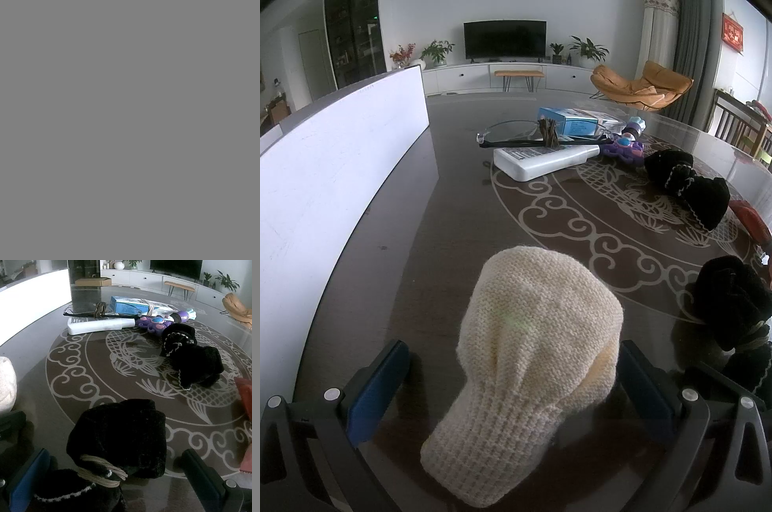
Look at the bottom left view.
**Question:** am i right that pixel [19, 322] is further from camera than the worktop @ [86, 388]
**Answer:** Yes

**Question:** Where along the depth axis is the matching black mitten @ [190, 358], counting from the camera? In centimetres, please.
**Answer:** 16.6

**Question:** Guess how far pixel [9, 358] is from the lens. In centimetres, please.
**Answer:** 19.7

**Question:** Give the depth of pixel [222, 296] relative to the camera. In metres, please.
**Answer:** 1.899

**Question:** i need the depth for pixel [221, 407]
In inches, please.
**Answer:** 6.0

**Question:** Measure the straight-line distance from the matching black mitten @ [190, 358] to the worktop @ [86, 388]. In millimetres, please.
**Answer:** 120

